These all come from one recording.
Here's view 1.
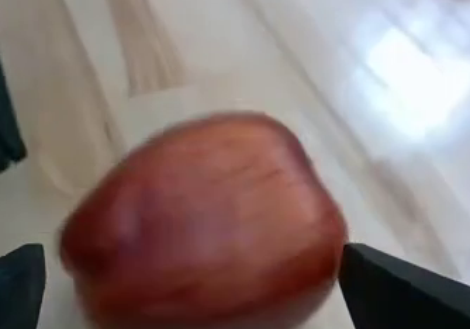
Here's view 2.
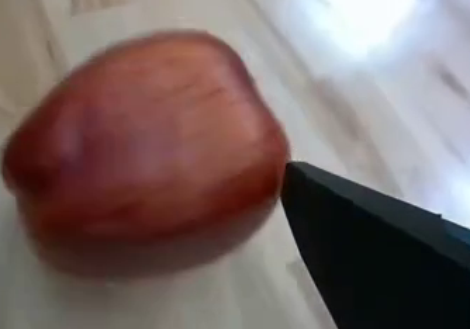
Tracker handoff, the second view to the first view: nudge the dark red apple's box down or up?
Down.
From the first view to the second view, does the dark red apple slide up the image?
Yes.
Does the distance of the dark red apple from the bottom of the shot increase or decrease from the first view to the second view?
Increase.
